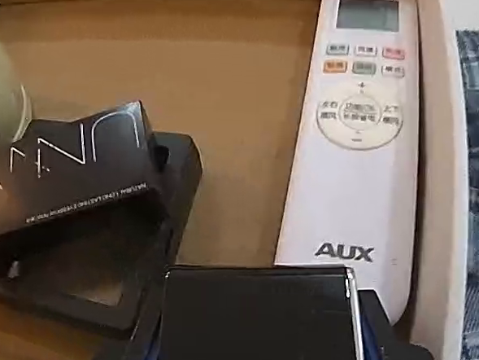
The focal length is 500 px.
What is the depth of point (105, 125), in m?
0.148
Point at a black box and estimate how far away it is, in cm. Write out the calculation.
Location: (243, 336)
Opposite edges: (160, 338), (360, 338)
Size in the image = 360 − 160 = 200 px
True size ≈ 4.0 cm
Distance = focal length × true size / size in the image = 500 × 4.0 / 200 = 10.0 cm
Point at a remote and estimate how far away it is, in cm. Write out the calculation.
Location: (351, 193)
Opposite edges: (296, 139), (416, 156)
Size in the image = √((416 − 296)² + (156 − 139)²) = 121 px
True size ≈ 4.0 cm
Distance = focal length × true size / size in the image = 500 × 4.0 / 121 = 16.5 cm
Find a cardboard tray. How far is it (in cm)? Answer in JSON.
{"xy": [193, 24], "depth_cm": 22.2}
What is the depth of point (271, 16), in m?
0.218
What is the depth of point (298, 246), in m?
0.144
